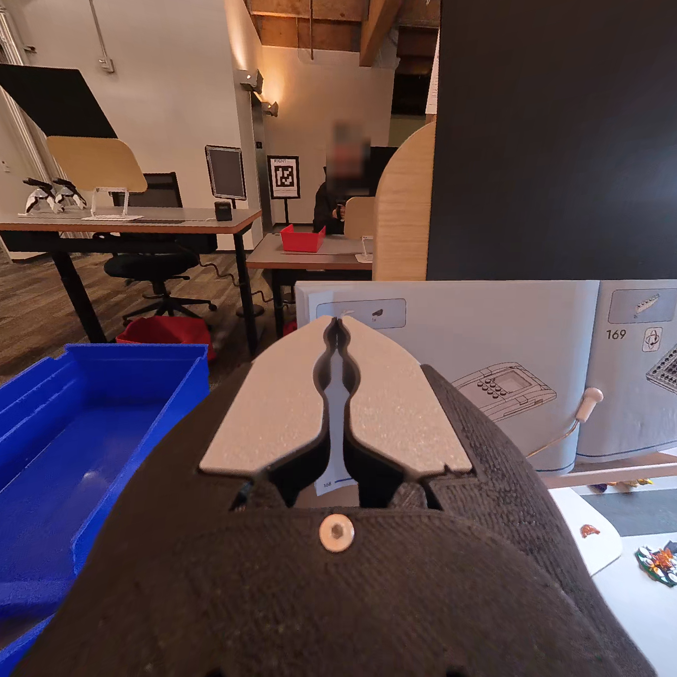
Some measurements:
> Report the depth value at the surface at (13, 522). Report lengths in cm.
About 30.6 cm
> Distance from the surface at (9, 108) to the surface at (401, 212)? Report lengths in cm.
About 540.7 cm
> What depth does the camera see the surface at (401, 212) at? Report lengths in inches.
About 6.6 in
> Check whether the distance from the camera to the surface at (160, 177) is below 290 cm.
Yes
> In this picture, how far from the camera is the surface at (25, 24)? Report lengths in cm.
About 296.0 cm
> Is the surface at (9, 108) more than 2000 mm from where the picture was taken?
Yes
